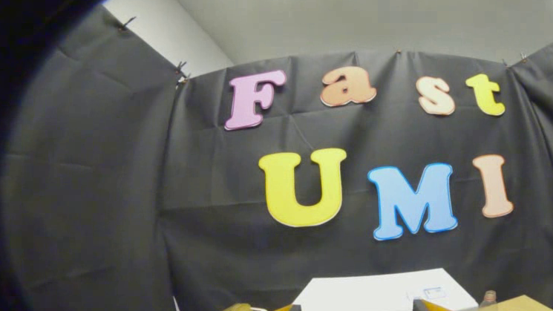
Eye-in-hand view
deeper object, point [367, 45] vs point [286, 105] - point [367, 45]
point [212, 211] observed depth - 949 millimeters
nearer item, point [535, 254] vs point [318, 55] - point [535, 254]
point [315, 281] depth from viewpoint - 654 millimeters
lens-to-point [207, 113] distance - 1203 millimeters
